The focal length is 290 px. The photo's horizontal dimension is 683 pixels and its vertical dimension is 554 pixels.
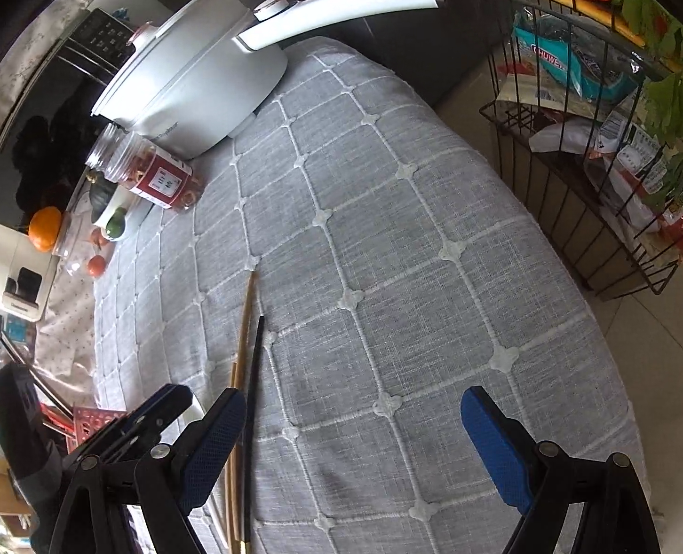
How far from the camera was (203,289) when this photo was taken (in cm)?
25.4

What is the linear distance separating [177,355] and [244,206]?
15.9cm

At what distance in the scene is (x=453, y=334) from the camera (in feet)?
0.48

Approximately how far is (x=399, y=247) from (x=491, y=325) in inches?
2.91

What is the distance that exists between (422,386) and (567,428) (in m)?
0.09

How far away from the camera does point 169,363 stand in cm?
25.3

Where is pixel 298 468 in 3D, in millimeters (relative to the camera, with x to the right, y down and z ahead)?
(-30, 128, 163)

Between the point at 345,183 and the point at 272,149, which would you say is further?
the point at 272,149

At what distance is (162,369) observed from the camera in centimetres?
25.5

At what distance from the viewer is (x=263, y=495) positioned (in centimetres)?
16.6

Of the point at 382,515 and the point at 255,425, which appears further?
the point at 255,425

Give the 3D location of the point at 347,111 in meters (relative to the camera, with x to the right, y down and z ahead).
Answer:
(0.004, -0.154, 0.238)

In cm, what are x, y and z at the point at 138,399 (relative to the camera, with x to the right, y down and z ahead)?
(-25.1, 13.9, 26.7)

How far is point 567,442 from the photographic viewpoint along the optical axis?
0.317ft

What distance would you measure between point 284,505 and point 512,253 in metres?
0.23

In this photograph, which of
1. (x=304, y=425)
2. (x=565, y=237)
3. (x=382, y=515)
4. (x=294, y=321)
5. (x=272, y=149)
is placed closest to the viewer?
(x=382, y=515)

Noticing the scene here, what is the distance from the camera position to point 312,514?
0.15 m

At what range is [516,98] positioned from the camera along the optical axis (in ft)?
0.71

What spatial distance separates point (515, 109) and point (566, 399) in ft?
0.96

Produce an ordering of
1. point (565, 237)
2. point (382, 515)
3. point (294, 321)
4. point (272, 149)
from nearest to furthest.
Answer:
point (382, 515) → point (294, 321) → point (272, 149) → point (565, 237)

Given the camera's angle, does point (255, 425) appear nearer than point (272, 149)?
Yes

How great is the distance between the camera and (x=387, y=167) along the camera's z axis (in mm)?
201

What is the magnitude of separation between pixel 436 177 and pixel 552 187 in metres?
0.20
